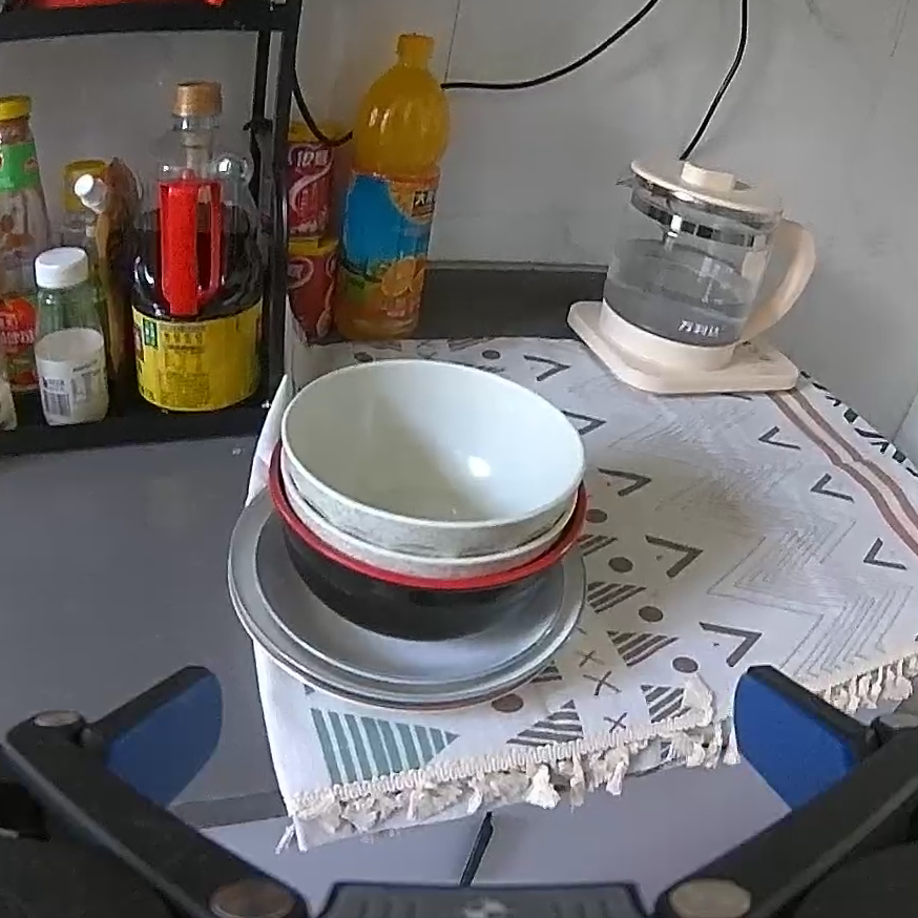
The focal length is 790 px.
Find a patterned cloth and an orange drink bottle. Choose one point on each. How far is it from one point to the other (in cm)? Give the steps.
Patterned cloth: pixel (753, 521), depth ~ 61.5 cm
Orange drink bottle: pixel (396, 195), depth ~ 64.8 cm
Offset in the image plane ~ 40.9 cm
Depth offset = 64.8 - 61.5 = 3.3 cm
Distance = sqrt(offset in the image plane**2 + depth offset**2) = sqrt(40.9**2 + 3.3**2) = 41.0 cm
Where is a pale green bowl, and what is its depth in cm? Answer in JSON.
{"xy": [433, 442], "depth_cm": 46.7}
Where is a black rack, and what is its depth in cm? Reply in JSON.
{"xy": [43, 23], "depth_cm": 37.8}
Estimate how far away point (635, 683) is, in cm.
46.3
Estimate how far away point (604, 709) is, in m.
0.445
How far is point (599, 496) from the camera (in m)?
0.606
